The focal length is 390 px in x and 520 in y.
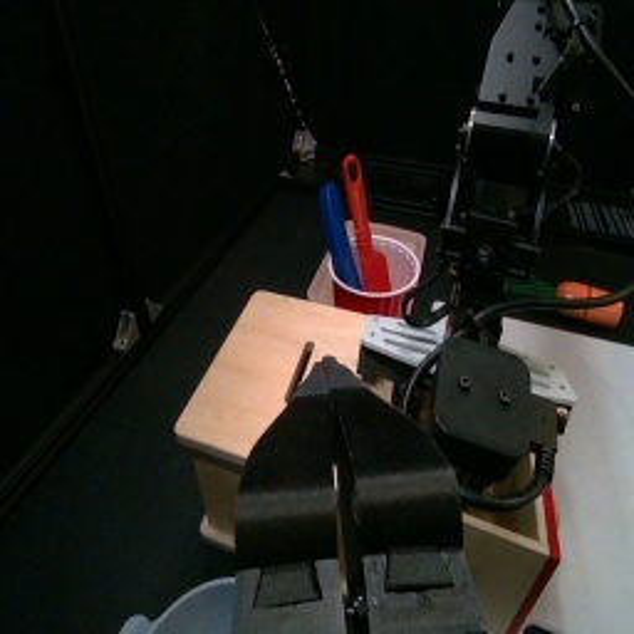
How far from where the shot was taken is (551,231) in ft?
2.38
